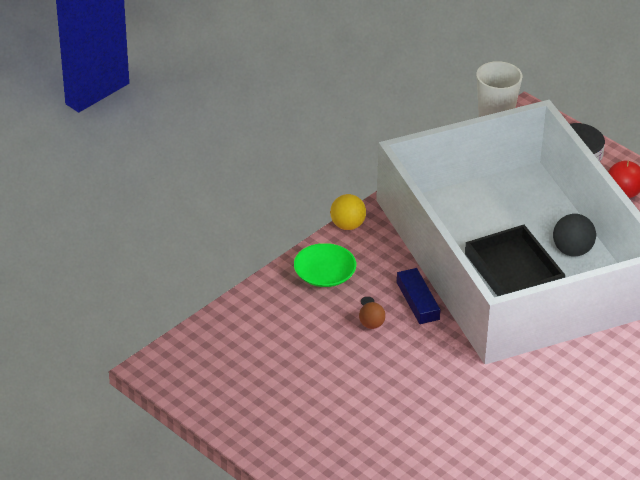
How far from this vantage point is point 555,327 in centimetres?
299.5

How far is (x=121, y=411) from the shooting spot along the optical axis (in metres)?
4.009

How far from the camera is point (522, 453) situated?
2.855 m

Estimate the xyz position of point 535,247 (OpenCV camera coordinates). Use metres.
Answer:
(0.335, 0.012, 3.156)

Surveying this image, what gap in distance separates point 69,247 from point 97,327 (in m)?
0.259

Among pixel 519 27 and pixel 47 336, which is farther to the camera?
pixel 519 27

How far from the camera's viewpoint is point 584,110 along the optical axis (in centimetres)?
475.0

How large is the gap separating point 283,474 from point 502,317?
0.397m

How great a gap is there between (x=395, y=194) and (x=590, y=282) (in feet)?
1.216

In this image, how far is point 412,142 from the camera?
10.478 feet

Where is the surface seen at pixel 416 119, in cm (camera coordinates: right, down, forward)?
(22.4, -28.0, 471.8)

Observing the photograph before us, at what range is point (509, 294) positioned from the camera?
9.595 ft

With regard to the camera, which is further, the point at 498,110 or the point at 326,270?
the point at 498,110

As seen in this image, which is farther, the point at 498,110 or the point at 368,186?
the point at 368,186

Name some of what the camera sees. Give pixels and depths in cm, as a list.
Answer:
- block (418, 296): 306.1 cm
- bowl (325, 264): 314.1 cm

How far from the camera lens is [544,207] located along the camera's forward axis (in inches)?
127.94

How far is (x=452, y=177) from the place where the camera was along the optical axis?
3.278 meters

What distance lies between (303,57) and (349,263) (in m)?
1.828
